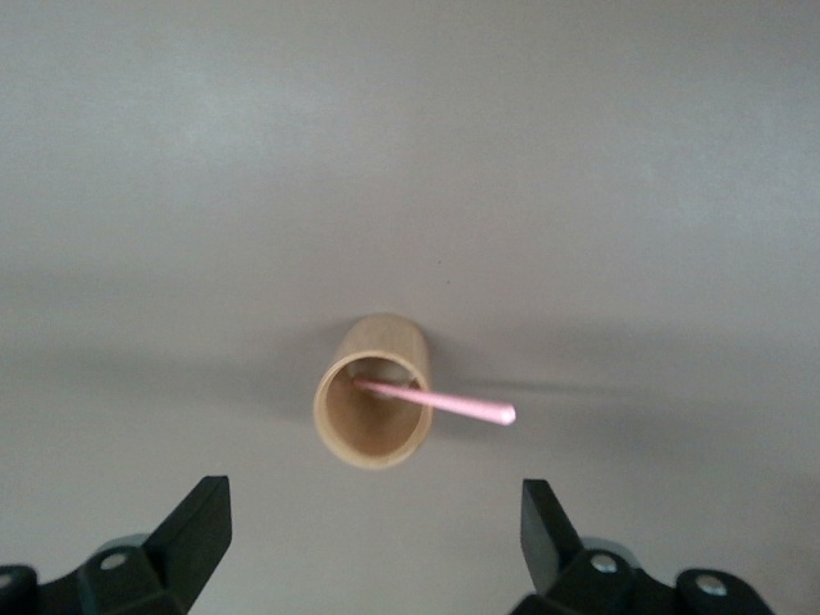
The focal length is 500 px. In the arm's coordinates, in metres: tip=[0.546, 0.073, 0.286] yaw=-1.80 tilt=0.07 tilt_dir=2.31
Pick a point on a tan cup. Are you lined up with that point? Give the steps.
Tan cup: at (370, 418)
Where the gripper would land: (405, 350)
Offset right in the image ~ -0.031 m
Offset up in the image ~ -0.070 m
Image right, in the arm's axes = (cos(yaw), sin(yaw)) = (cos(-1.80), sin(-1.80)) = (-0.227, -0.974)
Image up, in the arm's axes = (-sin(yaw), cos(yaw)) = (0.974, -0.227)
Move = offset right * image right + offset up * image up = -0.031 * (-0.227, -0.974) + (-0.070) * (0.974, -0.227) = (-0.061, 0.046) m
New position = tip + move = (0.546, 0.073) + (-0.061, 0.046) = (0.485, 0.119) m
Distance to move = sqrt((-0.061)**2 + 0.046**2) = 0.076 m
Lined up (within 0.02 m)? 0.076 >= 0.02, so no
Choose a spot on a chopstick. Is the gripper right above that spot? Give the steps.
Chopstick: at (449, 405)
Where the gripper would land: (405, 350)
Offset right in the image ~ 0.028 m
Offset up in the image ~ -0.020 m
Image right, in the arm's axes = (cos(yaw), sin(yaw)) = (cos(-1.80), sin(-1.80)) = (-0.227, -0.974)
Image up, in the arm's axes = (-sin(yaw), cos(yaw)) = (0.974, -0.227)
Move = offset right * image right + offset up * image up = 0.028 * (-0.227, -0.974) + (-0.020) * (0.974, -0.227) = (-0.026, -0.023) m
New position = tip + move = (0.546, 0.073) + (-0.026, -0.023) = (0.520, 0.050) m
Distance to move = sqrt((-0.026)**2 + (-0.023)**2) = 0.035 m
Lined up (within 0.02 m)? 0.035 >= 0.02, so no
